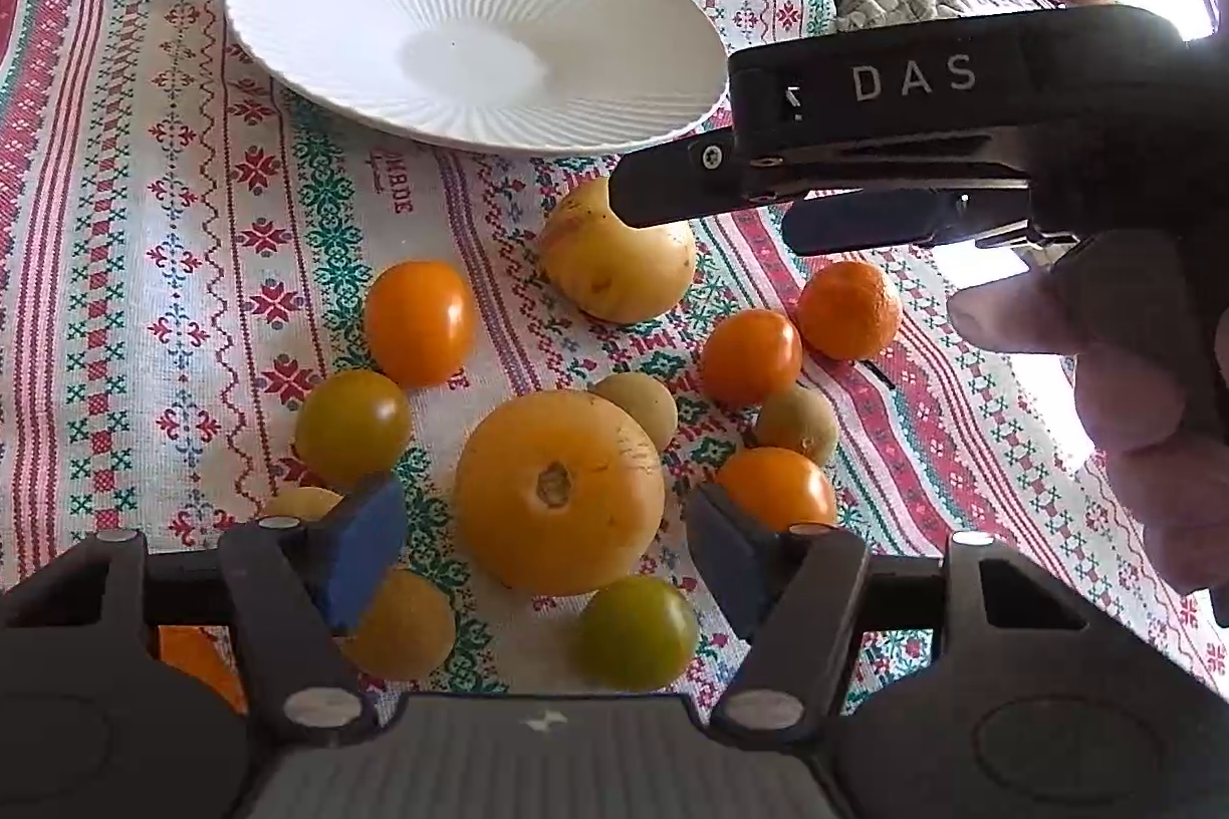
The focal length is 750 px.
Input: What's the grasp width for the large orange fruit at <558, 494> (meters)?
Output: 0.050 m
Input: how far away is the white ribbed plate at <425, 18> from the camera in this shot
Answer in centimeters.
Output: 32.7 cm
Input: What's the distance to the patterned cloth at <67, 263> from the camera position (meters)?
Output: 0.203 m
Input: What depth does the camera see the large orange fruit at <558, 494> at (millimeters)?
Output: 165 mm
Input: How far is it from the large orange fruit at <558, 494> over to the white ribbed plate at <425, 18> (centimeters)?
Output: 24.8 cm
